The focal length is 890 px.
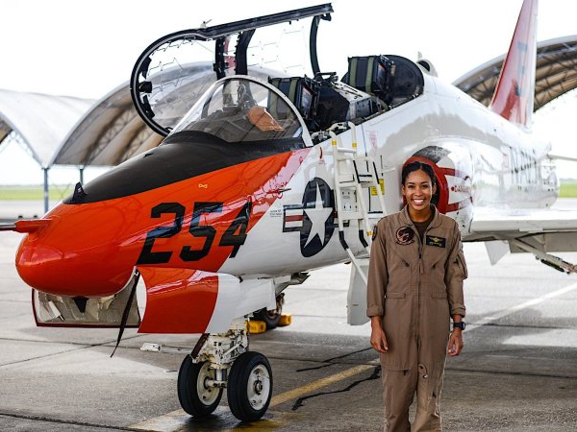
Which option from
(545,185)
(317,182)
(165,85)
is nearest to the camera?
(317,182)

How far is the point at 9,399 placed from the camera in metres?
7.07

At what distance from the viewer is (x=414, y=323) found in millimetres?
4590

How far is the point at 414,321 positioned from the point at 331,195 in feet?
7.89

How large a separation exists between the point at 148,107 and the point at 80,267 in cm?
314

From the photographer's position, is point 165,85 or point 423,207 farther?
point 165,85

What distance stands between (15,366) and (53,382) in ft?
3.12

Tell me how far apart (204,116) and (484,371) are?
11.9ft

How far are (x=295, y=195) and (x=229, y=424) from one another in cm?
170

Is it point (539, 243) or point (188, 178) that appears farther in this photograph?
point (539, 243)

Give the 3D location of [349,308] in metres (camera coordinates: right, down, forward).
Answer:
(0.46, 0.70, 6.77)

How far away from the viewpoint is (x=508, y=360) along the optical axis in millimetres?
8749

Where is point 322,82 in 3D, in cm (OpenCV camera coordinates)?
(30, -118, 784)

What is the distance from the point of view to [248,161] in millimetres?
6261

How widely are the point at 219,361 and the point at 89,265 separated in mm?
1329

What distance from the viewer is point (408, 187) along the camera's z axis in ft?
15.6

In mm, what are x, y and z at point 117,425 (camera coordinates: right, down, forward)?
(-1182, 1455, 6208)

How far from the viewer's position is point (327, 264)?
717cm

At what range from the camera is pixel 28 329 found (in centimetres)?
1080

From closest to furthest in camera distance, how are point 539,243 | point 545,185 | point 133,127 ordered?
point 539,243, point 545,185, point 133,127

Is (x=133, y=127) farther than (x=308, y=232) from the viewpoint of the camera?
Yes

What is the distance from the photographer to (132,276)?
550 centimetres

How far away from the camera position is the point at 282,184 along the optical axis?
252 inches
